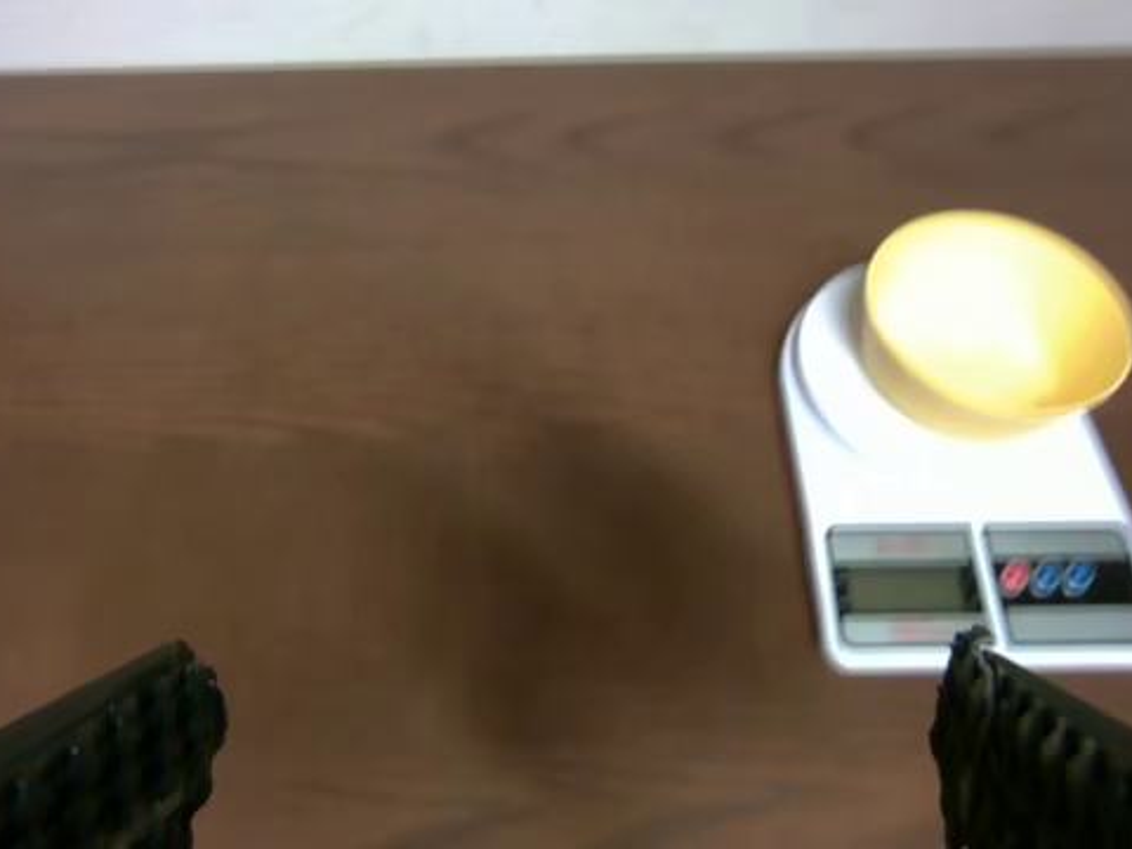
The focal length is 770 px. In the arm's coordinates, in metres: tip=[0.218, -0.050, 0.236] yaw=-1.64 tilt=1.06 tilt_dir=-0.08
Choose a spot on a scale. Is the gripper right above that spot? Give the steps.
Scale: at (970, 531)
Going straight down, the gripper lands: below the image
Gap right in the image ≈ 0.183 m
Gap up in the image ≈ 0.135 m
Image right, in the arm's axes = (cos(yaw), sin(yaw)) = (cos(-1.64), sin(-1.64)) = (-0.069, -0.998)
Image up, in the arm's axes = (-sin(yaw), cos(yaw)) = (0.998, -0.069)
Move = gap right × image right + gap up × image up = 0.183 × (-0.069, -0.998) + 0.135 × (0.998, -0.069) = (0.122, -0.192) m
Target = tip + move = (0.218, -0.050) + (0.122, -0.192) = (0.340, -0.242) m
Distance to move = √(0.122² + (-0.192)²) = 0.227 m
Lined up (within 0.02 m)? 0.227 ≥ 0.02, so no
